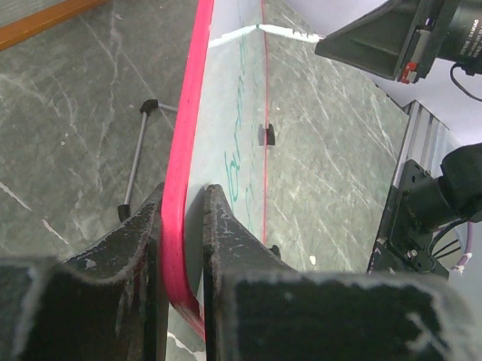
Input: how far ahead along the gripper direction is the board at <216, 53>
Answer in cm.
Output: Approximately 5.3cm.
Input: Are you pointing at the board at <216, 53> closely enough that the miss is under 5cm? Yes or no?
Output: yes
